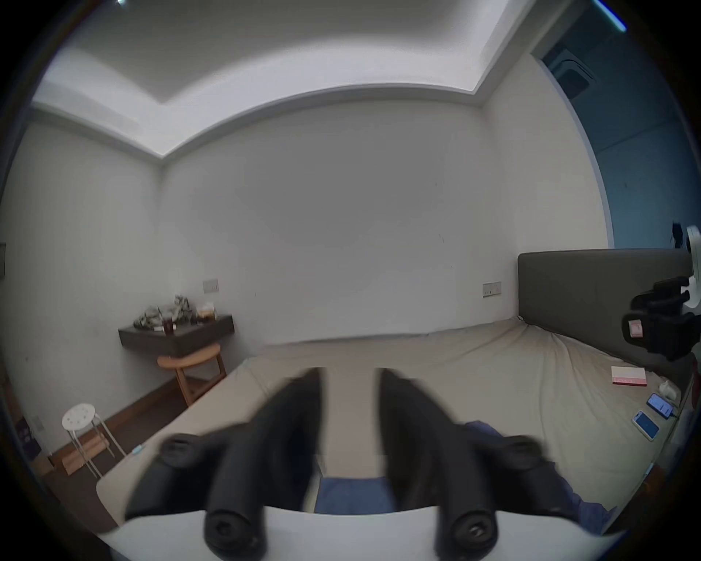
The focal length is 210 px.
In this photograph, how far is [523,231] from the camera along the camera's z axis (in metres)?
1.202

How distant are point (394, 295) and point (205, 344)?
4.368 feet

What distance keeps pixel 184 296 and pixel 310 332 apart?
1.247 meters

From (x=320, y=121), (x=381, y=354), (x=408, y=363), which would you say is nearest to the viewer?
(x=408, y=363)

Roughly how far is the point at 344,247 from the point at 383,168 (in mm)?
639

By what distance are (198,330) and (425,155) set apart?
198.5cm

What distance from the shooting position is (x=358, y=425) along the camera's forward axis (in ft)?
1.916

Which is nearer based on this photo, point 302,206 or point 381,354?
point 381,354

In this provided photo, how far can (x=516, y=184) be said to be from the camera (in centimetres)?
114.1

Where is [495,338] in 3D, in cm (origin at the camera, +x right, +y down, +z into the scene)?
(89.0, 35.3, 105.3)

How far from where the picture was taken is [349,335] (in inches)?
56.20

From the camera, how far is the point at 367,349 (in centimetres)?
124.0

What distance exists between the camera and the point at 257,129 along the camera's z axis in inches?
53.02

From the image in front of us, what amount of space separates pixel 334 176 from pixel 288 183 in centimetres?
34.2

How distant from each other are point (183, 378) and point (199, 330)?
36.3 centimetres

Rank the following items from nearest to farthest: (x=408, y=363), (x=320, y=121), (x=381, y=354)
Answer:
(x=408, y=363) → (x=381, y=354) → (x=320, y=121)

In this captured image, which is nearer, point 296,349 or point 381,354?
point 381,354

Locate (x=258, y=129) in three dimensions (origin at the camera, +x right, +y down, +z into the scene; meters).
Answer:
(-0.789, -1.295, 1.346)

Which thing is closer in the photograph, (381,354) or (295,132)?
(381,354)

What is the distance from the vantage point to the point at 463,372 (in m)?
0.789

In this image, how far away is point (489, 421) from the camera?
463mm

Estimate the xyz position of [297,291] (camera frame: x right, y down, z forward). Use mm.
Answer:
(-376, 69, 1427)

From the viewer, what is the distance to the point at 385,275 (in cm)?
138.0
